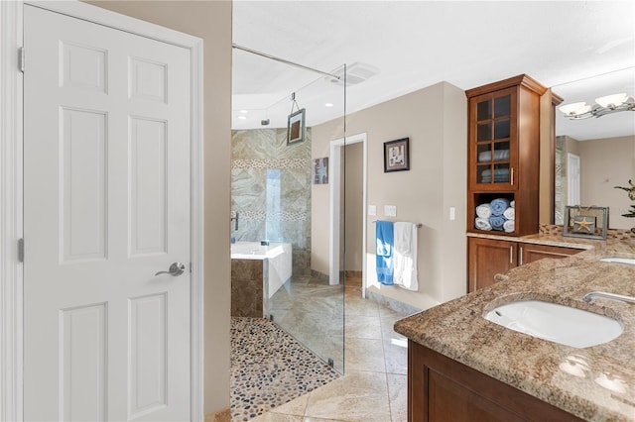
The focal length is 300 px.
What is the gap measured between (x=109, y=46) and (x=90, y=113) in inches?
12.3

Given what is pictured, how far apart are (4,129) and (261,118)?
90.2 inches

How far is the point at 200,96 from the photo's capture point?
5.04ft

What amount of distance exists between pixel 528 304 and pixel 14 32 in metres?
2.17

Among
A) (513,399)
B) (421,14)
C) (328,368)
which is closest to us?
(513,399)

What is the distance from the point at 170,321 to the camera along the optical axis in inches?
58.7

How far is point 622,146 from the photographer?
7.72 feet

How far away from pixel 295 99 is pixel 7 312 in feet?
8.14

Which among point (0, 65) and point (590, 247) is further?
point (590, 247)

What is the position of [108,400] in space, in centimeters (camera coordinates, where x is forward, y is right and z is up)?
(135, -94, -85)

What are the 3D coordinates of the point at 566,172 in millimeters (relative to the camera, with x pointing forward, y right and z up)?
(2688, 2211, 340)

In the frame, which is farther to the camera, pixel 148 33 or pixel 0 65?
pixel 148 33

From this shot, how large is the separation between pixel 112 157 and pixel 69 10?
1.99 ft

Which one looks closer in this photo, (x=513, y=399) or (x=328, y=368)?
(x=513, y=399)

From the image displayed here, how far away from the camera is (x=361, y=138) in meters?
3.70

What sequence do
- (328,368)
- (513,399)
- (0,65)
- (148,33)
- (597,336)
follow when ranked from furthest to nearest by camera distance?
(328,368) > (148,33) > (0,65) > (597,336) > (513,399)

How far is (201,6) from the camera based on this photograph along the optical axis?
1550 millimetres

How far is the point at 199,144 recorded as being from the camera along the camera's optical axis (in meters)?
1.54

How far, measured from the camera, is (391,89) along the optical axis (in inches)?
120

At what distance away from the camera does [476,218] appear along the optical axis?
10.2 feet

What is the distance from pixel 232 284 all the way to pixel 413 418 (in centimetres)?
250

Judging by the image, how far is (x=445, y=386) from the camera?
2.44ft

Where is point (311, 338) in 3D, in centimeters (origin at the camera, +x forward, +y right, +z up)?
(252, -5, -106)
